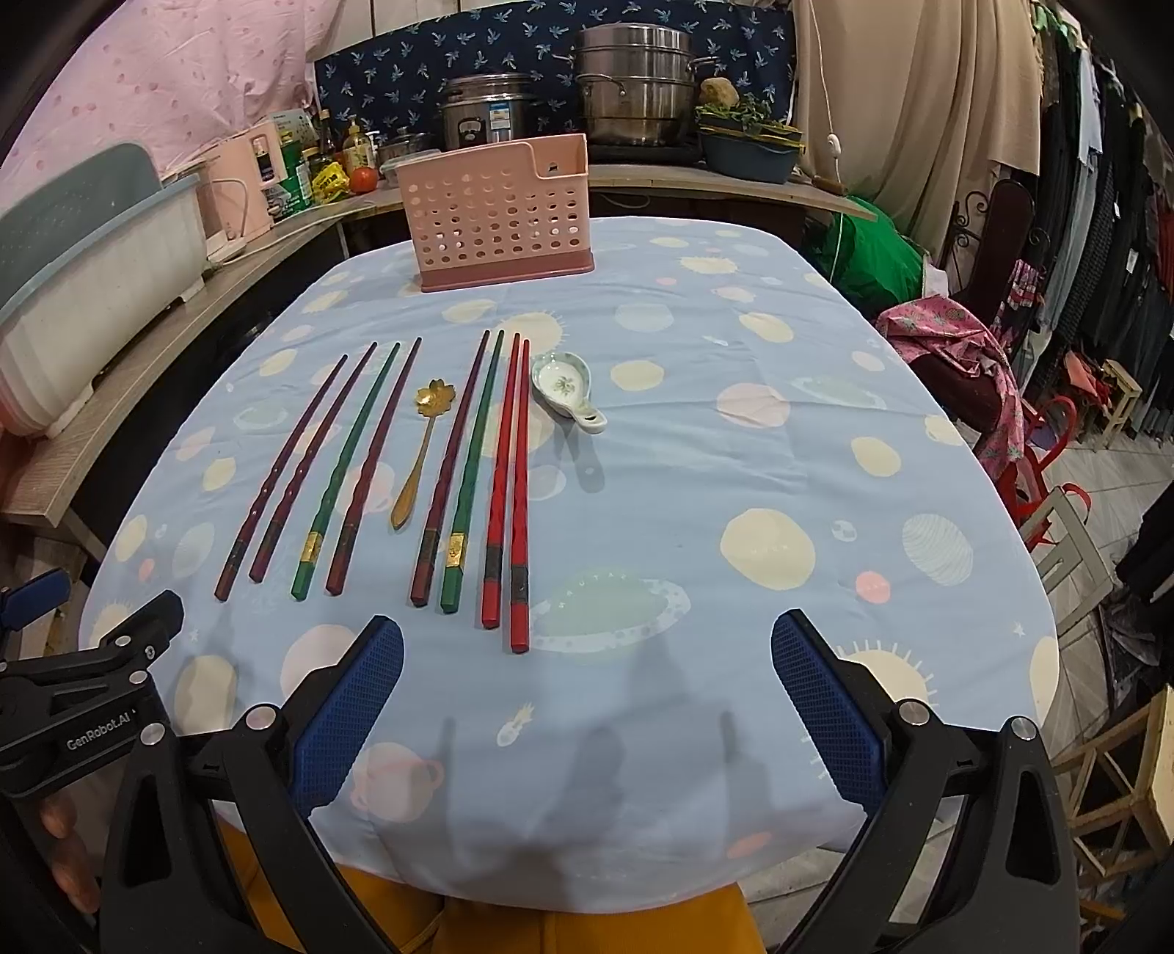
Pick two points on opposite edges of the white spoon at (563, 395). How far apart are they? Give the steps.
Real size ≈ 3.5 cm
Edges: (540, 404), (590, 386)
Size in pixels = √((590 - 540)² + (404 - 386)²) = 53 px
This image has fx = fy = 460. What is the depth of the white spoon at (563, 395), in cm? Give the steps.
Distance = focal length · real size / size in pixels = 460 · 3.5 / 53 = 30.4 cm
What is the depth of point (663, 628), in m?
0.182
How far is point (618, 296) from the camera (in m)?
0.379
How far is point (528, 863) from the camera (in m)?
0.121
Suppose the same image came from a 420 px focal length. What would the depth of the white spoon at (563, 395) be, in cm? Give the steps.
Distance = focal length · real size / size in pixels = 420 · 3.5 / 53 = 27.7 cm
